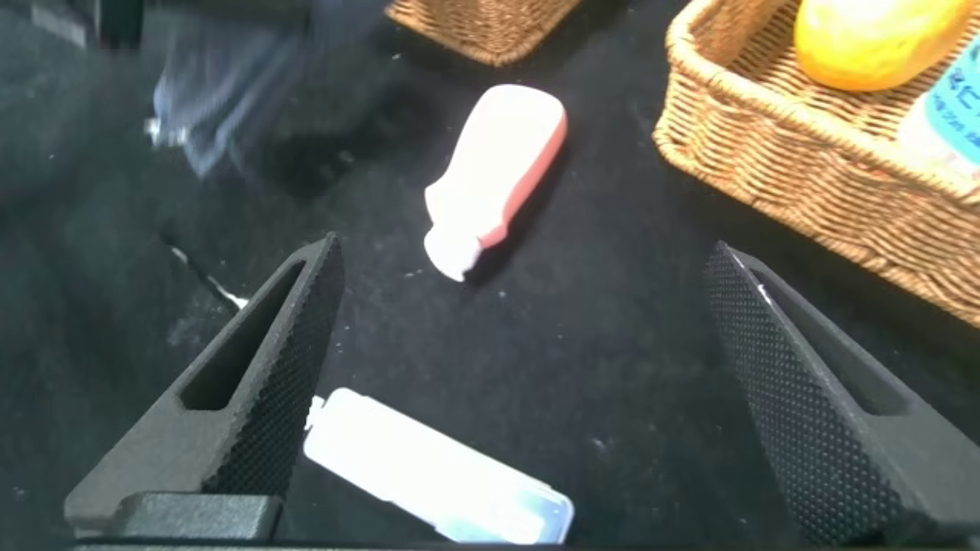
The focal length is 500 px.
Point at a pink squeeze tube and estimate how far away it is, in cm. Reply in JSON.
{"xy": [515, 129], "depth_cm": 27.3}
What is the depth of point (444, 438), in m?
0.233
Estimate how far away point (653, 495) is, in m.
0.208
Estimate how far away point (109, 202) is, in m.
0.354
